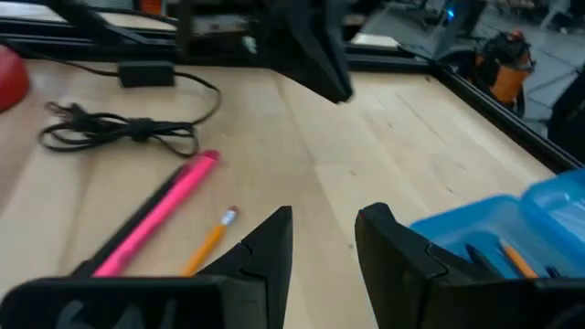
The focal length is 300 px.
The orange pencil at x=216, y=234 is how far from the camera? Use a full sentence.
Judging by eye, the orange pencil at x=216, y=234 is 210 mm from the camera.
What's the along-axis gap between the gripper tips and the pink pen at x=202, y=165? Use a full sentence.
The gripper's remaining advance to be level with the pink pen at x=202, y=165 is 138 mm.
Move the jaws to point at the orange pencil at x=216, y=234: how far each way? Use a full sentence.
The sideways and vertical offset from the gripper's axis to the orange pencil at x=216, y=234 is 66 mm to the left and 63 mm down.
What lateral offset separates the pink pen at x=202, y=165 from the gripper's fingertips? Use a full sentence.
To line the gripper up with the pink pen at x=202, y=165, it needs to move 88 mm to the left.
